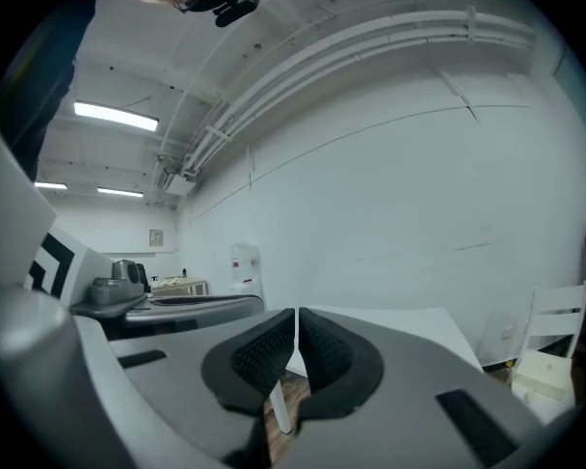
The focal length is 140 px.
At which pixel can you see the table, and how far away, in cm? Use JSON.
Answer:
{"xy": [411, 326], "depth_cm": 50.0}

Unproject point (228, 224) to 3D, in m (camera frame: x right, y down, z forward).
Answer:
(-0.965, -0.153, 2.099)

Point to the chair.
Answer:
[555,344]

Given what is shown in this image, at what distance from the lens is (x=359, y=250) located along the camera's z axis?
1029 millimetres

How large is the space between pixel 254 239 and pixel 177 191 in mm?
2701

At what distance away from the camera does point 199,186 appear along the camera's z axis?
3004mm

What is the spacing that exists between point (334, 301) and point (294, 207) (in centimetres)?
92.0

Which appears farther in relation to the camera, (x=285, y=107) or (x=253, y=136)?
(x=253, y=136)

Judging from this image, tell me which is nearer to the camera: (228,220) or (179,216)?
(228,220)

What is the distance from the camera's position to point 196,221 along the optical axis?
9.814 ft

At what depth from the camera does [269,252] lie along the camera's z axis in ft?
5.18

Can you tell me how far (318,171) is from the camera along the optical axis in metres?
1.25

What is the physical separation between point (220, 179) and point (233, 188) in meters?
0.58

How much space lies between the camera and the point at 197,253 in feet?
9.59

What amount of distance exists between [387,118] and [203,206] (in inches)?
127.22

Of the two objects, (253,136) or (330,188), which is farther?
(253,136)

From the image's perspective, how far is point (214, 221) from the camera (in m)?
2.40

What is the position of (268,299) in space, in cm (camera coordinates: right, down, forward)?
(-28.4, 74.5, 157.9)

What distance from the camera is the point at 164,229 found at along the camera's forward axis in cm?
393.5
